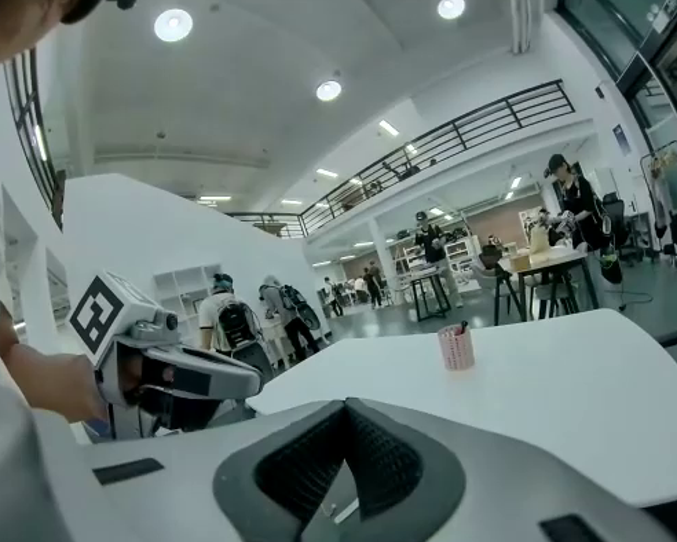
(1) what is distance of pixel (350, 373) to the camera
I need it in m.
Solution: 0.665
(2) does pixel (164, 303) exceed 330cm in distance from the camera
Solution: no
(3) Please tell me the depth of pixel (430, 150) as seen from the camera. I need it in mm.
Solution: 4212
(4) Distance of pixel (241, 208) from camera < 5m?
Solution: no
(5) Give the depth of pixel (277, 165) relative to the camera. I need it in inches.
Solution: 257.2
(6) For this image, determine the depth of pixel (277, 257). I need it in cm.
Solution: 402.4
